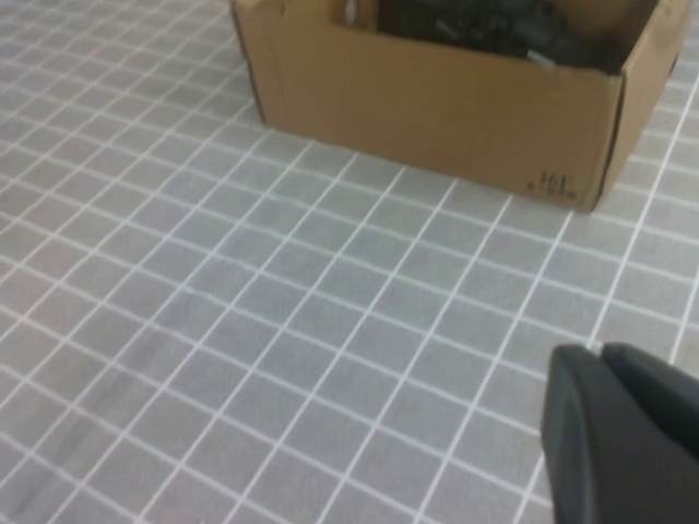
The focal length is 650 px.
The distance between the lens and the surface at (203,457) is 16.2 inches.
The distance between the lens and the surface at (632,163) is 21.4 inches.
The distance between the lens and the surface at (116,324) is 19.4 inches.
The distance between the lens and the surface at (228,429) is 16.6 inches.
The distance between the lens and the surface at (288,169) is 23.3 inches.
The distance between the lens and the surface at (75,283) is 20.8 inches.
